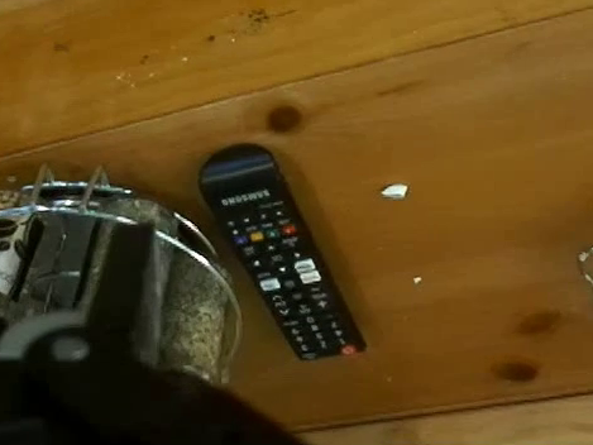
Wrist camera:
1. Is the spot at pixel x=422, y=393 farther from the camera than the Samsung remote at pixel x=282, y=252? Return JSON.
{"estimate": true}
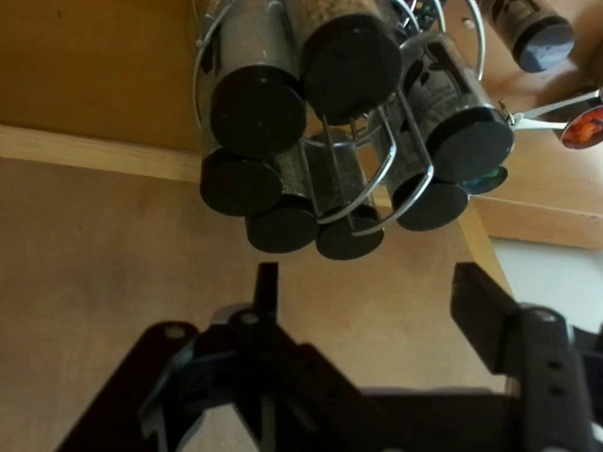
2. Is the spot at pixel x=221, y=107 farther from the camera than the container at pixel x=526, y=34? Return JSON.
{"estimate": false}
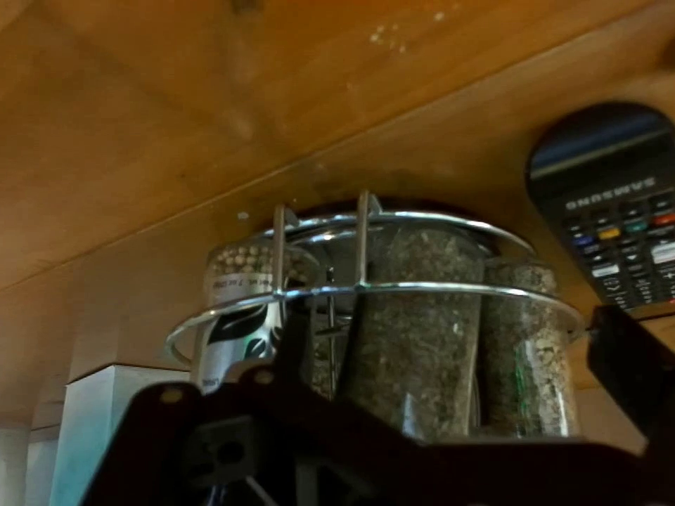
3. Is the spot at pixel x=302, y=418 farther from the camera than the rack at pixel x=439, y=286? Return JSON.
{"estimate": false}
